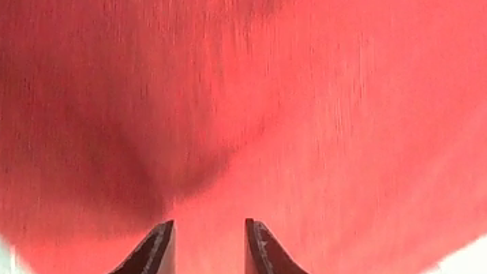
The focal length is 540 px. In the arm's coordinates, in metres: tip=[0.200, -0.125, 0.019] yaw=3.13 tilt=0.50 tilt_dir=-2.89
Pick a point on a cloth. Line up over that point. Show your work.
Cloth: pixel (362, 44)
Spot straight below the gripper: (188, 204)
Error right in the picture ≈ 0.053 m
Error up in the picture ≈ 0.041 m
Picture right, in the arm's axes = (cos(yaw), sin(yaw)) = (cos(3.13), sin(3.13)) = (-1.000, 0.012)
Picture up, in the arm's axes = (-sin(yaw), cos(yaw)) = (-0.012, -1.000)
Move = error right · picture right + error up · picture up = 0.053 · (-1.000, 0.012) + 0.041 · (-0.012, -1.000) = (-0.053, -0.040) m
New position = tip + move = (0.200, -0.125) + (-0.053, -0.040) = (0.147, -0.165) m
Length of the move = √((-0.053)² + (-0.040)²) = 0.066 m
Lined up before the move (within 0.02 m)? 0.066 ≥ 0.02, so no
